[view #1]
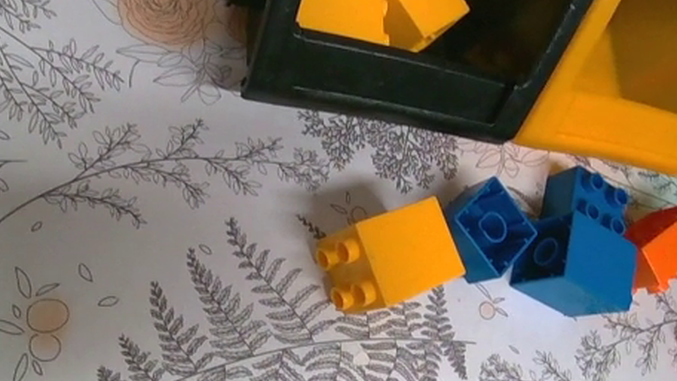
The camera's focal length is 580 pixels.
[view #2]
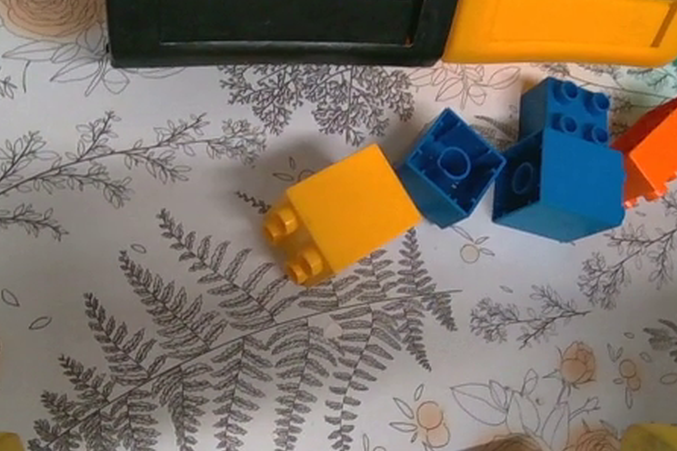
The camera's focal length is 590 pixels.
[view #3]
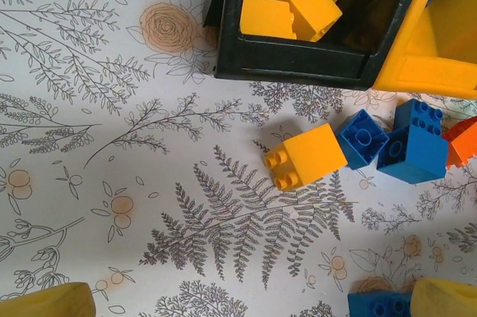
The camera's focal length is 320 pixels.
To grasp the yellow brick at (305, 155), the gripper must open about 3.2 cm.
